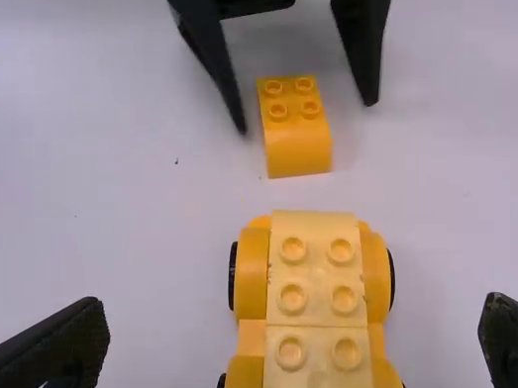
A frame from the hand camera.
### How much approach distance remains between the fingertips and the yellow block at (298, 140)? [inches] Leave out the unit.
4.1

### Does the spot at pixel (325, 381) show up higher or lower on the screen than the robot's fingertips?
lower

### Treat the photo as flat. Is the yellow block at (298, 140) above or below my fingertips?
above

